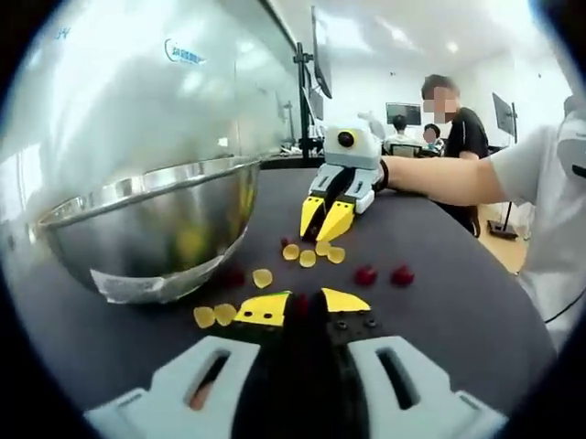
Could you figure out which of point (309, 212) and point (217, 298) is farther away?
Point (309, 212)
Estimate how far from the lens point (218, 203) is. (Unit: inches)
3.3 in
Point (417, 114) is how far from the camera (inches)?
100.2 in
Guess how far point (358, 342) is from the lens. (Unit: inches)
2.4 in
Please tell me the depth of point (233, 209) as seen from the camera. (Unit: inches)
3.8 in
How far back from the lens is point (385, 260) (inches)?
6.4 in
